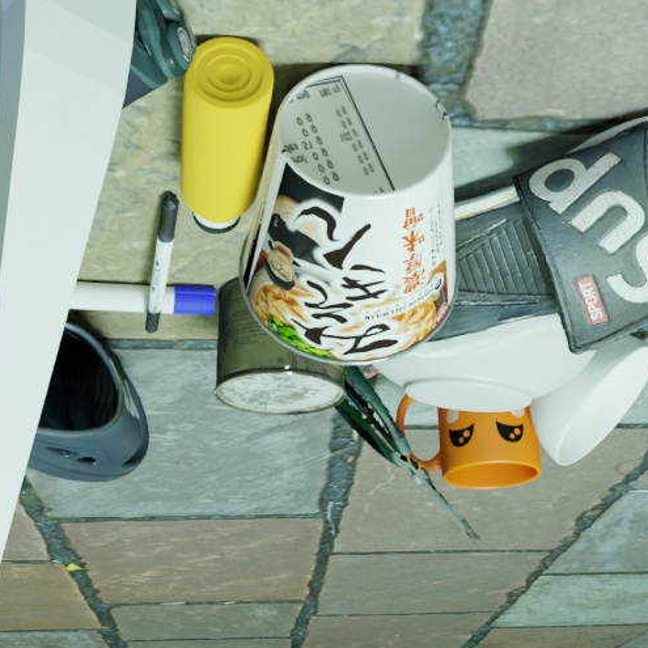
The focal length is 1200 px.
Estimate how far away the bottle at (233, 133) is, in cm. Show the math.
Edges: (232, 36), (216, 232)
Actual size across the view ≈ 10.4 cm
Apparent size = √((232 - 216)² + (232 - 36)²) = 197 px
Depth = focal length · actual size / apparent size = 1200 · 10.4 / 197 = 63.4 cm
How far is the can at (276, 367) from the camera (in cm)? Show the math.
Edges: (217, 292), (341, 399)
Actual size across the view ≈ 11.4 cm
Apparent size = √((341 - 217)² + (399 - 292)²) = 164 px
Depth = focal length · actual size / apparent size = 1200 · 11.4 / 164 = 83.4 cm
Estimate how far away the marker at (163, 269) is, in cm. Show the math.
Edges: (171, 191), (150, 333)
Actual size across the view ≈ 9.2 cm
Apparent size = √((171 - 150)² + (333 - 191)²) = 144 px
Depth = focal length · actual size / apparent size = 1200 · 9.2 / 144 = 76.7 cm
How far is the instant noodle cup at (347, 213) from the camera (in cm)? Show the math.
Edges: (347, 63), (347, 364)
Actual size across the view ≈ 15.7 cm
Apparent size = 364 - 63 = 301 px
Depth = focal length · actual size / apparent size = 1200 · 15.7 / 301 = 62.6 cm
